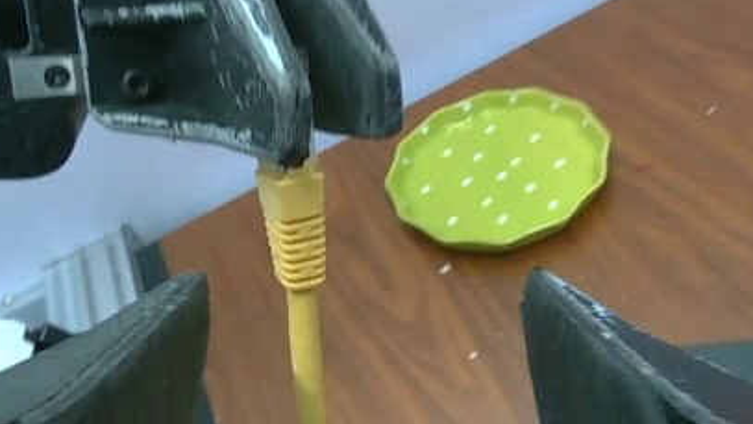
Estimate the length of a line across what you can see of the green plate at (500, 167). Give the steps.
Real span ≈ 19.4 cm
Opposite edges: (396, 209), (605, 128)
Apparent span = √((605 − 396)² + (209 − 128)²) = 224 px
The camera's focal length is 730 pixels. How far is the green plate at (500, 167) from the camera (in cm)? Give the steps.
Depth = focal length × real span ÷ apparent span = 730 × 19.4 ÷ 224 = 63.2 cm
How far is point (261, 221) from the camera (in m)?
0.715
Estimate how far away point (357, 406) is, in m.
0.534
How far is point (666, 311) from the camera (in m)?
0.512
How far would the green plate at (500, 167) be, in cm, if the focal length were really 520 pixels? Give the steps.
Depth = focal length × real span ÷ apparent span = 520 × 19.4 ÷ 224 = 45.0 cm
